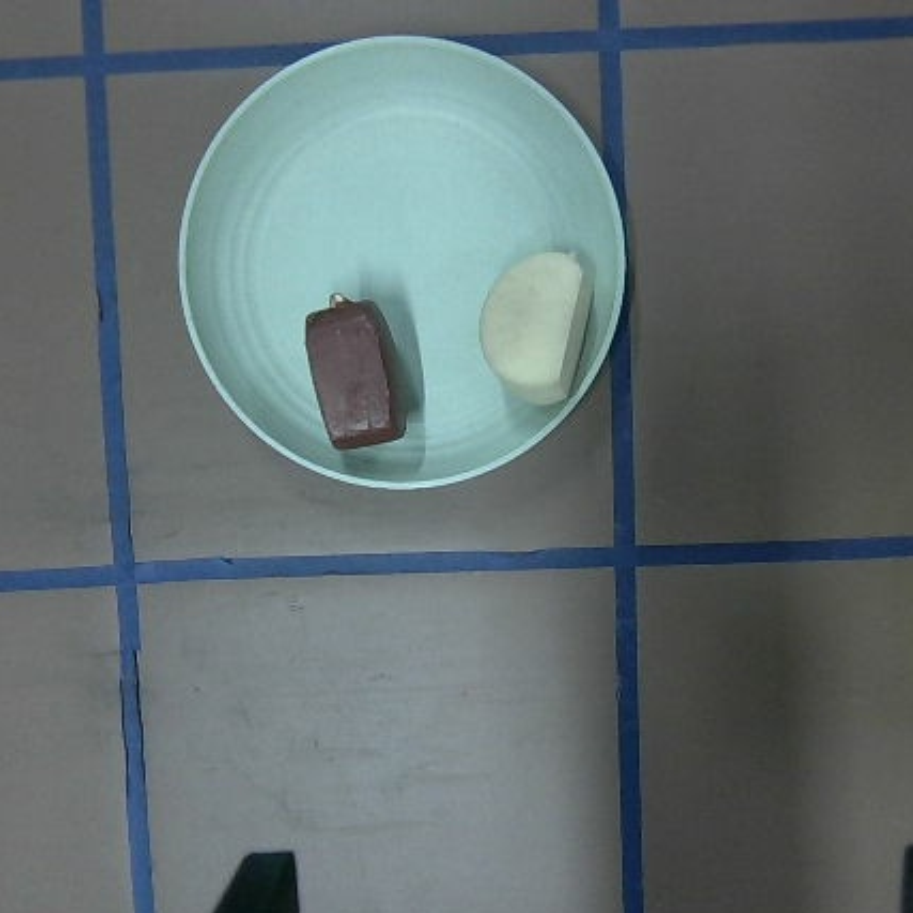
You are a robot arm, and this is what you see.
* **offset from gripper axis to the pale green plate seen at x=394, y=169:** left: 7.0cm / up: 18.6cm
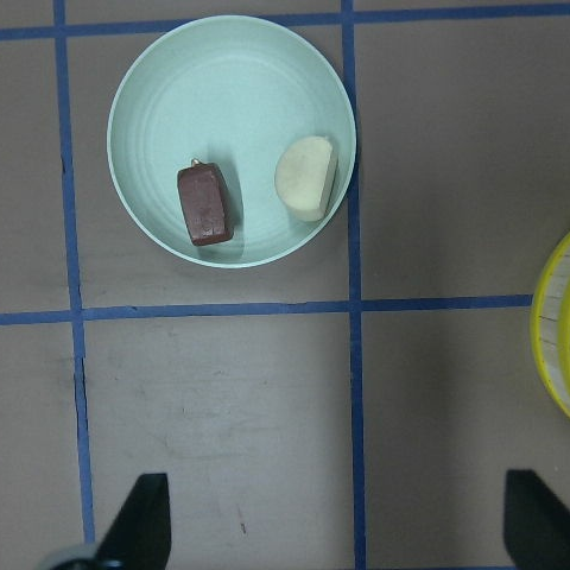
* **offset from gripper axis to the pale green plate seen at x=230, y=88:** left: 6.2cm / up: 19.1cm
